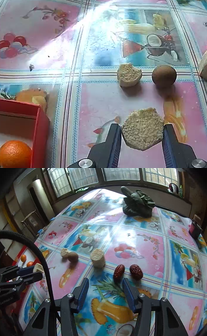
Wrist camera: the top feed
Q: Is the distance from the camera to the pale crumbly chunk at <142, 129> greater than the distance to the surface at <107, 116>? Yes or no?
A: no
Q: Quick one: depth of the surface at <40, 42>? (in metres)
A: 0.242 m, roughly.
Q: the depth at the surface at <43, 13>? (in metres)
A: I'd say 0.257 m.
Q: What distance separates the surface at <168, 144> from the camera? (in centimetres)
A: Roughly 9.0 cm.
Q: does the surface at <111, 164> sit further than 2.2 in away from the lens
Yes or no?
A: yes
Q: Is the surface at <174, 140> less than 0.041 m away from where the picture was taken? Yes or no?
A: no
